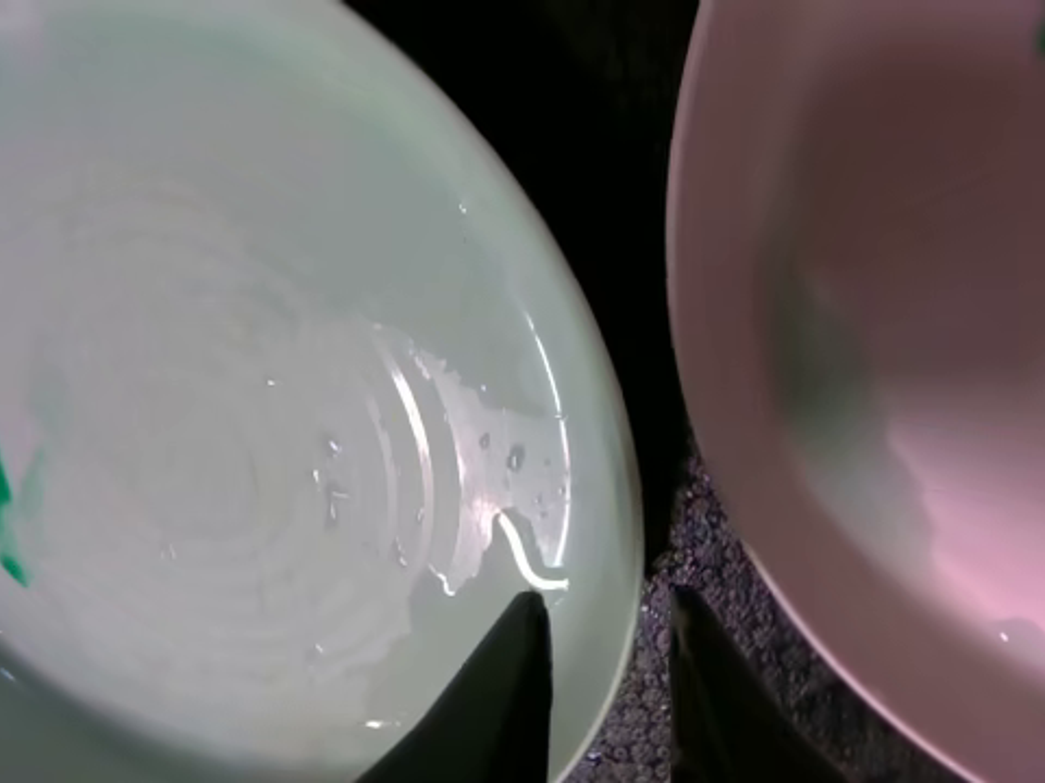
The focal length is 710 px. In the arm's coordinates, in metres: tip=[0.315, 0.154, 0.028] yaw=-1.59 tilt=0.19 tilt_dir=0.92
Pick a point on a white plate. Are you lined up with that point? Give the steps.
White plate: pixel (188, 370)
Where the gripper would land: (618, 548)
Offset right in the picture: about -0.083 m
Offset up in the picture: about 0.024 m
Picture right, in the arm's axes = (cos(yaw), sin(yaw)) = (cos(-1.59), sin(-1.59)) = (-0.019, -1.000)
Picture up, in the arm's axes = (-sin(yaw), cos(yaw)) = (1.000, -0.019)
Move = offset right * picture right + offset up * picture up = -0.083 * (-0.019, -1.000) + 0.024 * (1.000, -0.019) = (0.026, 0.083) m
Goal = tip + move = (0.315, 0.154) + (0.026, 0.083) = (0.341, 0.237) m
Length of the move = sqrt(0.026^2 + 0.083^2) = 0.087 m
Lined up (within 0.02 m)? 0.087 >= 0.02, so no
